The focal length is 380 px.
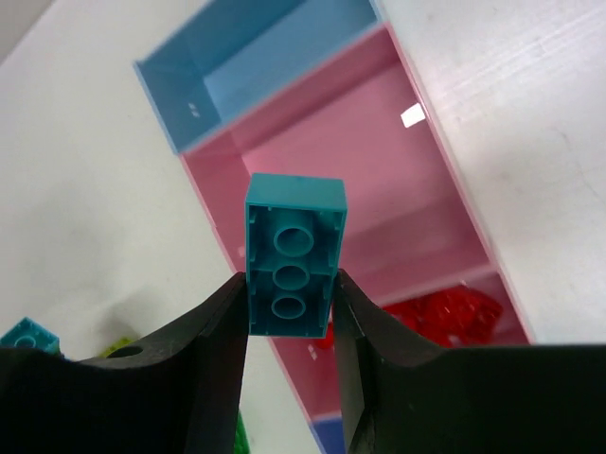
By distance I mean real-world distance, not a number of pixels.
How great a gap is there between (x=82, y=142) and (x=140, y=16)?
15.1 cm

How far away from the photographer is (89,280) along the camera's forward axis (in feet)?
1.499

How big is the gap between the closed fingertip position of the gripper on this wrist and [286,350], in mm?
156

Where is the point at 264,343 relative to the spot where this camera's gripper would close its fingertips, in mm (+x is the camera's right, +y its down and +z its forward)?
(-35, 95, 226)

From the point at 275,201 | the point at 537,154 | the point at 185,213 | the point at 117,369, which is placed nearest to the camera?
the point at 117,369

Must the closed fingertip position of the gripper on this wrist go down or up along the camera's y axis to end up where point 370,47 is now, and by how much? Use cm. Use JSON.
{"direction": "up", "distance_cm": 12.8}

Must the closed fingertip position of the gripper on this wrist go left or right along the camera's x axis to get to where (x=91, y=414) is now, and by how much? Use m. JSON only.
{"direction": "left", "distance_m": 0.020}

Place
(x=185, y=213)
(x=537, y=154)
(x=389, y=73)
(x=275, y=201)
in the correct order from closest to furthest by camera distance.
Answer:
(x=275, y=201) → (x=537, y=154) → (x=389, y=73) → (x=185, y=213)

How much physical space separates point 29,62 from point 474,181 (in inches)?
18.70

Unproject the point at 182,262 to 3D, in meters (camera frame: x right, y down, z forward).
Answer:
(-0.129, 0.034, 0.392)

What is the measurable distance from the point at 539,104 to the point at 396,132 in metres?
0.093

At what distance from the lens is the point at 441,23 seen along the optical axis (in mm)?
254

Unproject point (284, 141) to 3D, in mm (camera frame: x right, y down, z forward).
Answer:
(-17, -74, 315)

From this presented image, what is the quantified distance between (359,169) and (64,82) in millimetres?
337

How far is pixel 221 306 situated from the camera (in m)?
0.102

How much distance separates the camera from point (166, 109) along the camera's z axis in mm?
276

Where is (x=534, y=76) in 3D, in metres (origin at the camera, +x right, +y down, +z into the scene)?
(0.149, -0.100, 0.241)

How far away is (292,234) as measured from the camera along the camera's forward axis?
125 mm

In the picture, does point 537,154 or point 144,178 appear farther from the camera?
point 144,178

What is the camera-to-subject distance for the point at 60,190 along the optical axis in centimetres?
43.9

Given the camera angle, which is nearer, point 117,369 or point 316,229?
point 117,369

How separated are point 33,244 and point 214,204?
0.353 m

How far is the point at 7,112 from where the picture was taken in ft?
1.454

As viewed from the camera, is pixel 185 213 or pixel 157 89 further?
pixel 185 213

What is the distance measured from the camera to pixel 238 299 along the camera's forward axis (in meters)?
0.116

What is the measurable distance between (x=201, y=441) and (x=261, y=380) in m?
0.333

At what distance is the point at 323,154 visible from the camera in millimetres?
305
